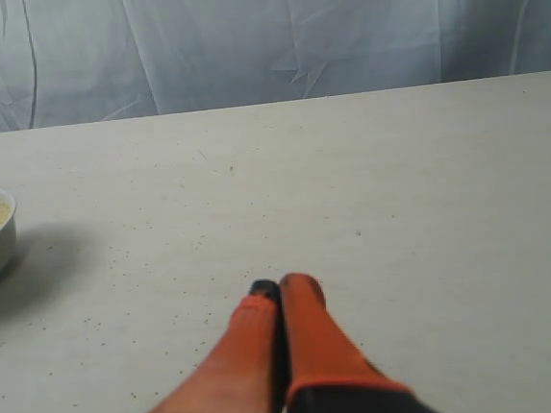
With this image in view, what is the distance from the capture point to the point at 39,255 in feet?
1.455

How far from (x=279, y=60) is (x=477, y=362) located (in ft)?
1.879

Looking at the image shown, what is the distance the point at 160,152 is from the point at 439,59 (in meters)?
0.464

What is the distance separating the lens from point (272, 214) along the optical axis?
453 mm

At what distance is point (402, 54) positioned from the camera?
74.1 cm

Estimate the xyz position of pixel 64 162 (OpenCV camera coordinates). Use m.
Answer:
(-0.262, -0.055, 0.593)

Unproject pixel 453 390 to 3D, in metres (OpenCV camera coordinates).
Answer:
(0.105, 0.109, 0.288)

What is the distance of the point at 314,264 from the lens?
390 mm

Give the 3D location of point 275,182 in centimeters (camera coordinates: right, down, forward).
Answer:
(0.0, -2.5, 49.9)

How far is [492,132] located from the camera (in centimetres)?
53.0

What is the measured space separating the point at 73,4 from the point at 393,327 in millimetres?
664

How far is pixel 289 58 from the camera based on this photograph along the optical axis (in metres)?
0.750

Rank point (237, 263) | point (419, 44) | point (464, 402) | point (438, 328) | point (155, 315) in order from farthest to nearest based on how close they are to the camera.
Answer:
1. point (419, 44)
2. point (237, 263)
3. point (155, 315)
4. point (438, 328)
5. point (464, 402)

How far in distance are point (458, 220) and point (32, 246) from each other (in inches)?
15.46

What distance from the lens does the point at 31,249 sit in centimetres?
45.3

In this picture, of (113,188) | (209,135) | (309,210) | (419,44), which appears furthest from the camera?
(419,44)

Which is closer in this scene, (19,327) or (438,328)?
(438,328)

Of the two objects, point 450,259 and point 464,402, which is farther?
point 450,259

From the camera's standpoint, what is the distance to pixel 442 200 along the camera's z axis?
440 millimetres

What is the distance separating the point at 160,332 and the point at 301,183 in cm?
21.3

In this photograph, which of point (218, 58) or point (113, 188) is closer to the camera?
point (113, 188)

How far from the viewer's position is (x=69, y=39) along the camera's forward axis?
0.741 metres

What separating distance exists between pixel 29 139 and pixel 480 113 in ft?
1.961
